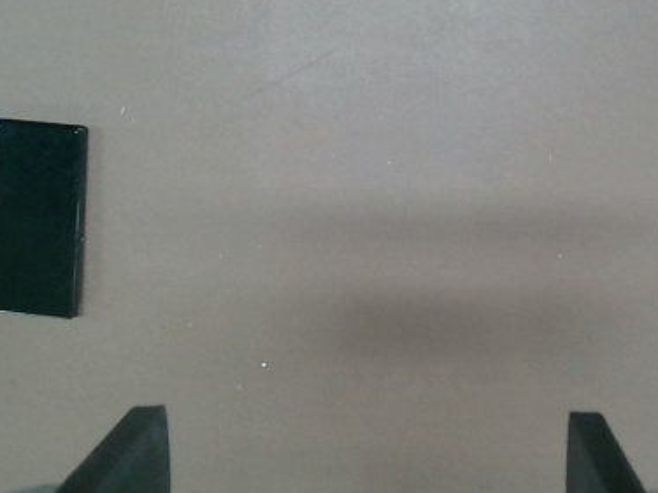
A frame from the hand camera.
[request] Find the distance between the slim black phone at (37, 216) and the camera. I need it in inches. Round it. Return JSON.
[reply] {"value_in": 23}
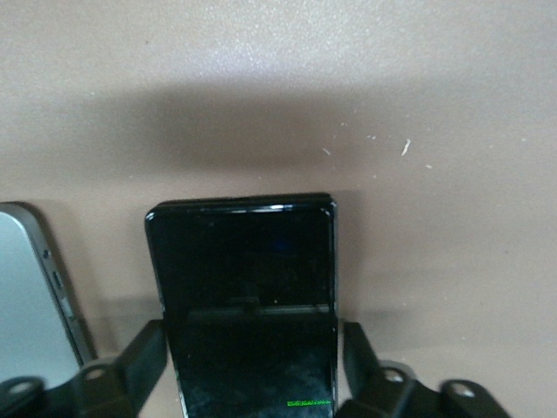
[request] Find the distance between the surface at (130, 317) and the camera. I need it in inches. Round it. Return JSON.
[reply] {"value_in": 6}
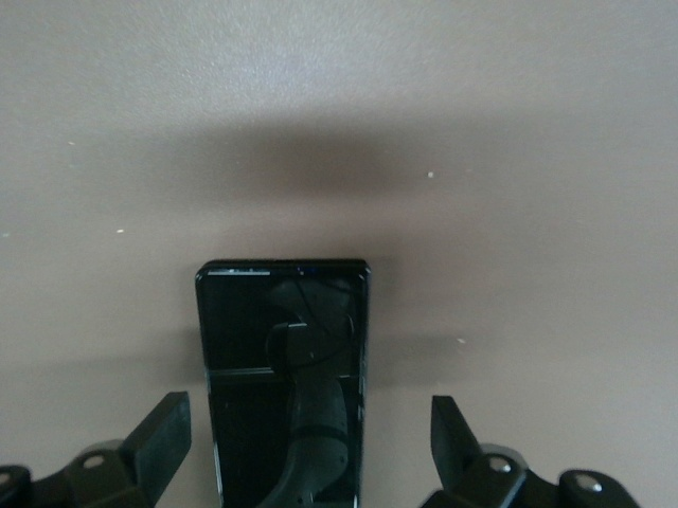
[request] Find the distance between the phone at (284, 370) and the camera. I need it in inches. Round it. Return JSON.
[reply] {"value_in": 7}
